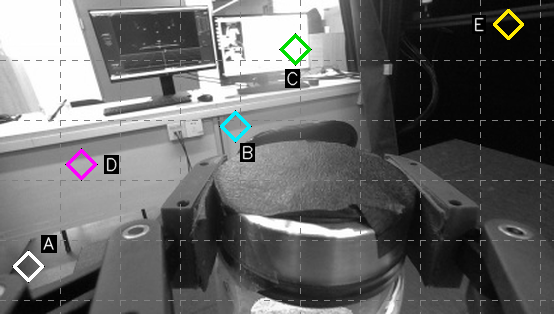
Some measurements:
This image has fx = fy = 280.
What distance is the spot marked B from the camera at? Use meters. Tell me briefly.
1.54 m from the camera.
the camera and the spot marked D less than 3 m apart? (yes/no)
Yes
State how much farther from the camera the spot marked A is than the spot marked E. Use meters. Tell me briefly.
0.43 m more distance.
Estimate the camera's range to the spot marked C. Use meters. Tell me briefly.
I'd estimate 1.80 m.
